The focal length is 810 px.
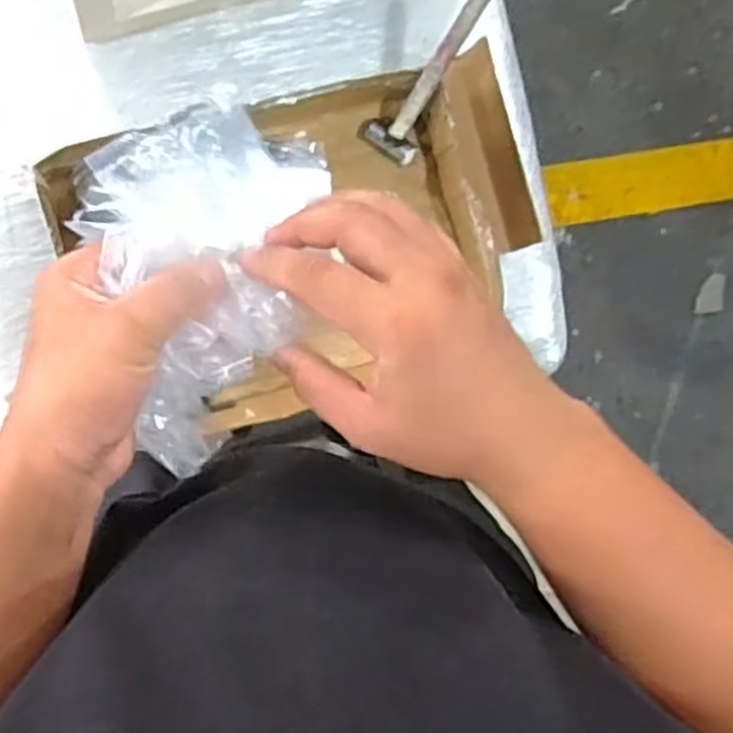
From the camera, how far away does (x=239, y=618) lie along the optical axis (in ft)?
1.02

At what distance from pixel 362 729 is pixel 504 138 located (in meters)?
0.58

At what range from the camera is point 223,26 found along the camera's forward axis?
70.6 cm

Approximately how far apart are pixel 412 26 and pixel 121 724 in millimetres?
662

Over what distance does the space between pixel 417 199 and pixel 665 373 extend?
3.200 feet

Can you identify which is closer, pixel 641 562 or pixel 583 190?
pixel 641 562

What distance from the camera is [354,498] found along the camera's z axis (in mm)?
437

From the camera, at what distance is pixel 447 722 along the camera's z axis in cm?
26.1

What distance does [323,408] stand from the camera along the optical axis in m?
0.38

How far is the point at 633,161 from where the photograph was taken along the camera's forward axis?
62.76 inches

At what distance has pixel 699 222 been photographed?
1.55 m

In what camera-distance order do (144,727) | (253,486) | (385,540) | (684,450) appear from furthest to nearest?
(684,450), (253,486), (385,540), (144,727)

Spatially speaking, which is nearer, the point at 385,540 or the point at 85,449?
the point at 85,449

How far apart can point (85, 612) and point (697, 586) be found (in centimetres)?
26.8

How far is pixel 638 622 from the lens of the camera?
37.2cm

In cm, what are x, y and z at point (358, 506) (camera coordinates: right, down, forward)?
(-0.5, 7.4, 42.8)

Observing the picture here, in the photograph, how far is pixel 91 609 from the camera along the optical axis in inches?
13.42

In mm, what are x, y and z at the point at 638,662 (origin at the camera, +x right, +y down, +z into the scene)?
(118, 130, 370)

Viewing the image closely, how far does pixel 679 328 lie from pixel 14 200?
1.27 metres

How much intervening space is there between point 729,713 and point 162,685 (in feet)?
0.79

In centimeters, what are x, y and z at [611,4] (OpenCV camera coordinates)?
(45.9, -68.5, 159.0)

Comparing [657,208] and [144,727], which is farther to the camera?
[657,208]

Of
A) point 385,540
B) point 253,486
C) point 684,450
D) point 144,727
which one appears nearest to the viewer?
point 144,727
